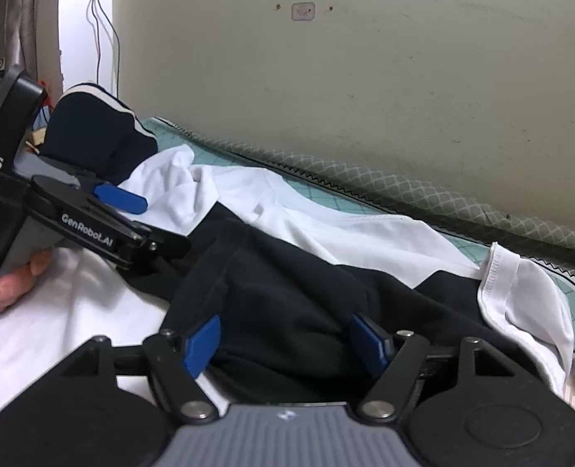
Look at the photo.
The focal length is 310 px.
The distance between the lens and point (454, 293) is 0.182 m.
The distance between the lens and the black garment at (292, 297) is 0.154 m.
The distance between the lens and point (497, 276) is 0.176 m.
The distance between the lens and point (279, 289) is 0.157 m.
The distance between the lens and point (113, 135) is 0.374 m.
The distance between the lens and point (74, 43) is 0.461 m.
